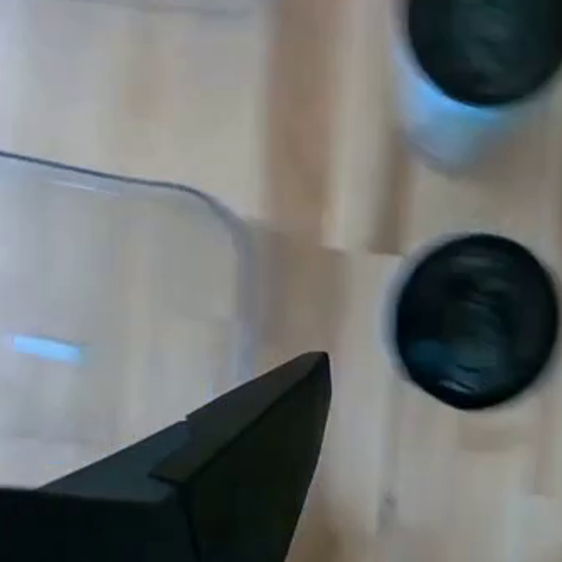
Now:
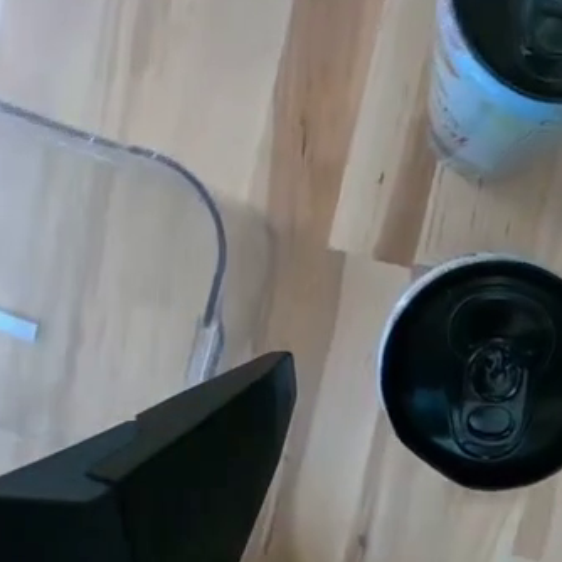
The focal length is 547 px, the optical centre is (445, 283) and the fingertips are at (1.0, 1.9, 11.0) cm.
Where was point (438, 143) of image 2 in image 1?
[409, 143]
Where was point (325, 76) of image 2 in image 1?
[303, 96]
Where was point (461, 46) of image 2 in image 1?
[414, 71]
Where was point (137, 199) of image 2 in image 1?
[159, 226]
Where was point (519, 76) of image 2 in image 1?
[462, 89]
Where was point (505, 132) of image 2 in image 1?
[461, 134]
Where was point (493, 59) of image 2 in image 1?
[440, 79]
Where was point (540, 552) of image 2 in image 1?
[548, 486]
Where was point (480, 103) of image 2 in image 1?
[436, 112]
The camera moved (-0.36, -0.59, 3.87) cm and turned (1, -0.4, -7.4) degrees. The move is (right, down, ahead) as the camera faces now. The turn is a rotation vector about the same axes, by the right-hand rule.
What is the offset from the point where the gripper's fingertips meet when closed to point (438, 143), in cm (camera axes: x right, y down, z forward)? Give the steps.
Match in image 1: (409, 143)
Lens distortion: small
Without the rotation = (409, 143) rotated by (-1, 0.4, 7.4) degrees = (431, 150)
Parallax in x = 431 − 438 = -7 px, too small to triangulate
Depth ≈ 25.6 cm
Right of the camera = (x − centre x) × depth ÷ focal length = (438 − 445) × 25.6 ÷ 547 = -0.3 cm
Down from the camera = (y − centre y) × depth ÷ focal length = (143 − 283) × 25.6 ÷ 547 = -6.6 cm
From the fingertips = (right, down, depth) − fingertips = (-0.3, -6.6, 25.6) − (1.0, 1.9, 11.0) = (-1.3, -8.5, 14.6) cm
Between the fingers? no
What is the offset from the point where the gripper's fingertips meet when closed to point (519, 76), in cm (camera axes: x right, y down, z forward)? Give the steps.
Match in image 1: (462, 89)
Lens distortion: small
Without the rotation = (462, 89) rotated by (-1, 0.4, 7.4) degrees = (490, 104)
Parallax in x = 490 − 519 = -29 px
Pixels from centre = 490 − 445 = 45 px
Depth = (focal length × move right − pixels from centre × move ahead) ÷ parallax = (547 × (-0.36) − 45 × 3.87) ÷ (-29) = (-196.92 − 174.15) ÷ (-29) = -371.07 ÷ (-29) = 12.8 cm
Right of the camera = (x − centre x) × depth ÷ focal length = (519 − 445) × 12.8 ÷ 547 = 1.7 cm
Down from the camera = (y − centre y) × depth ÷ focal length = (76 − 283) × 12.8 ÷ 547 = -4.8 cm
From the fingertips = (right, down, depth) − fingertips = (1.7, -4.8, 12.8) − (1.0, 1.9, 11.0) = (0.7, -6.7, 1.8) cm
Between the fingers? no
